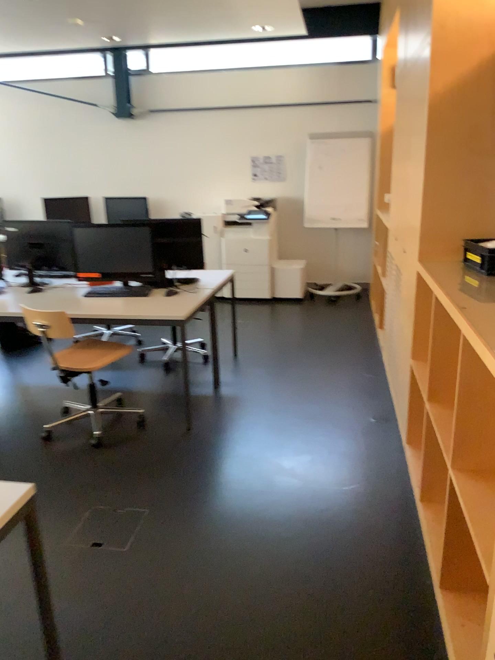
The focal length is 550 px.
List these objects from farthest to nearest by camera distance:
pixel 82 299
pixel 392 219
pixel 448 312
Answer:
pixel 82 299, pixel 392 219, pixel 448 312

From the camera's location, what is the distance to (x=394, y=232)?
9.56 ft

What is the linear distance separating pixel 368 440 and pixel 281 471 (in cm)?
61

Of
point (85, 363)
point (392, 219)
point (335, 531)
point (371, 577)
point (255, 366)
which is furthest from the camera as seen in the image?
point (255, 366)

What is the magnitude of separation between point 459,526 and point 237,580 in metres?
0.86

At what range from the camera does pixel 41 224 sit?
4.05 metres

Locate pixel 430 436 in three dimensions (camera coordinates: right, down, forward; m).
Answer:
(0.66, 0.40, 1.96)

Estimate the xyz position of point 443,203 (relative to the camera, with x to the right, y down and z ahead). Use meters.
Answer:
(0.93, -0.56, 2.58)

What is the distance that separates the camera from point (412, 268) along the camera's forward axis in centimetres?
264

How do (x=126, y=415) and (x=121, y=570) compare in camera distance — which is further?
(x=126, y=415)

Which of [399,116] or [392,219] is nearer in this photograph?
[399,116]

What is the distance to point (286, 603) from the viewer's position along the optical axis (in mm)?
2000

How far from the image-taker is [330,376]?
4121 mm

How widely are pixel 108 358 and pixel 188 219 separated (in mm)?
1279

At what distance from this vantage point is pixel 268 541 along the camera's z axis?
2.33 m

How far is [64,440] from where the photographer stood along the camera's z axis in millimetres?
3113

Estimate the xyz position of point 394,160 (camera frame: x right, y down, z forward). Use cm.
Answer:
(76, -83, 280)

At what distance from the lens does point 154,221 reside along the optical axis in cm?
388

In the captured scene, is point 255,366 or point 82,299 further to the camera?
point 255,366

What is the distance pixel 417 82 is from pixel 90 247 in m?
2.25

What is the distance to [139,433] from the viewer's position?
3.27 meters

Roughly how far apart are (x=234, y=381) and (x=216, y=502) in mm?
1455

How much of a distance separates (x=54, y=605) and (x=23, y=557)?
29 centimetres
